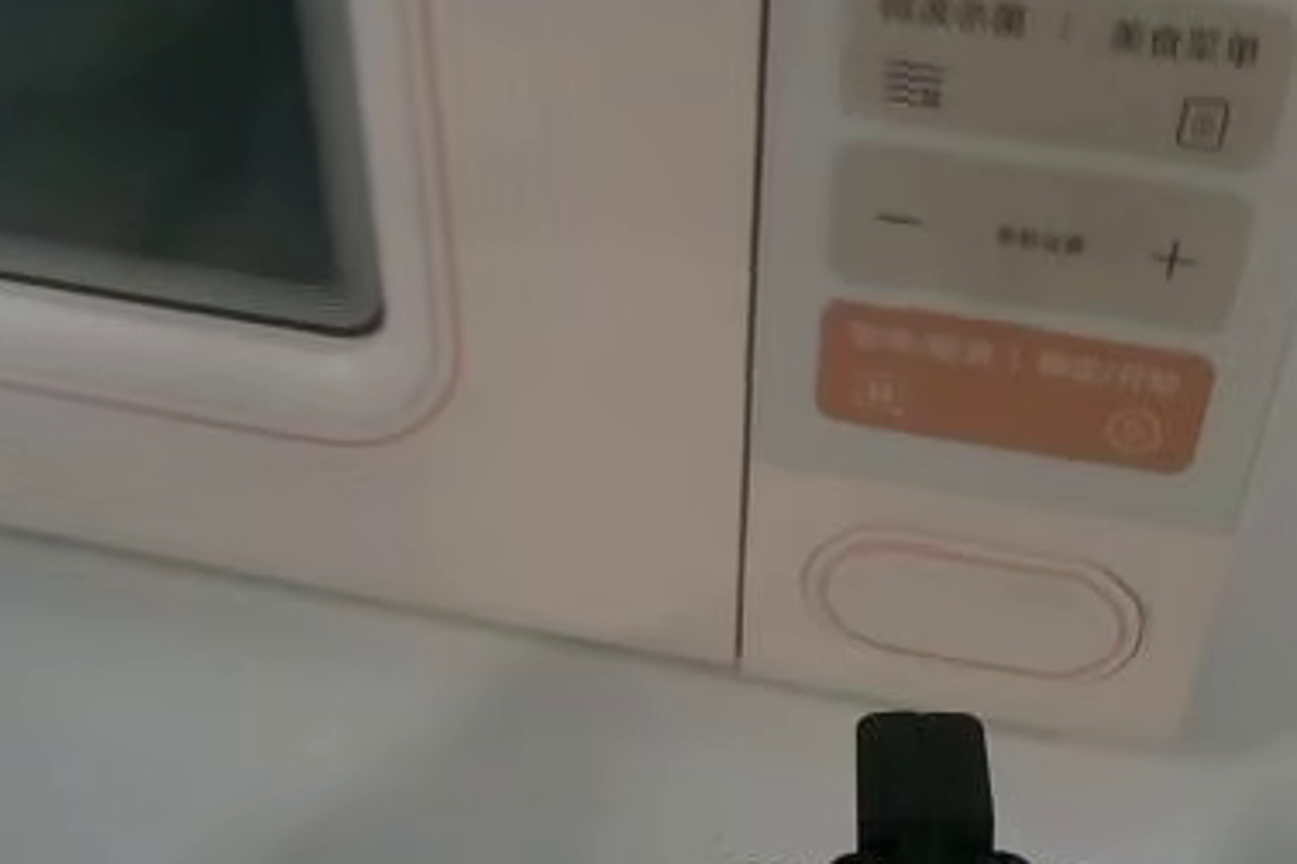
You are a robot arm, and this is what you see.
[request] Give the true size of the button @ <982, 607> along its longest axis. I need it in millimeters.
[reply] I'd put the button @ <982, 607> at 58 mm.
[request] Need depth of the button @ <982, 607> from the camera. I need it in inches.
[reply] About 9.1 in.
